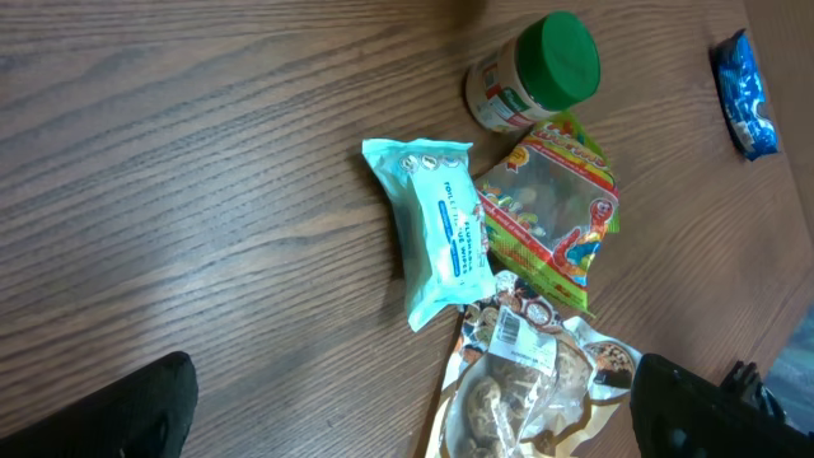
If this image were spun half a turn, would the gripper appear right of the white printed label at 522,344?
yes
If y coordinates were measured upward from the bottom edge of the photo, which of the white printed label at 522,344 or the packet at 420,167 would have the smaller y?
the white printed label
